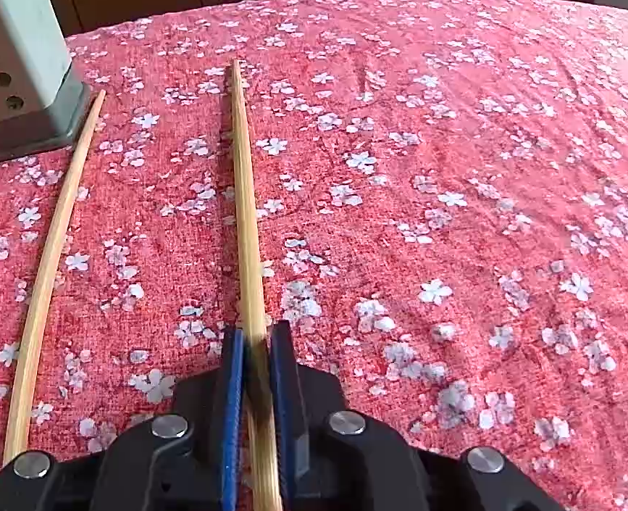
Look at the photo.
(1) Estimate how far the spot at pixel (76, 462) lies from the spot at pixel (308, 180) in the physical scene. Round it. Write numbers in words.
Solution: fourteen centimetres
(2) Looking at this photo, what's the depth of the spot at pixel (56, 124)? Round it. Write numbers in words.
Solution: nineteen centimetres
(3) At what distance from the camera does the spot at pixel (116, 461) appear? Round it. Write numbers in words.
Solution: six centimetres
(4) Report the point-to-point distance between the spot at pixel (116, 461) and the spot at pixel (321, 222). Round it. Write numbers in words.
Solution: twelve centimetres
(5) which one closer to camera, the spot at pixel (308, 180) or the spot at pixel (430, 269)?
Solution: the spot at pixel (430, 269)
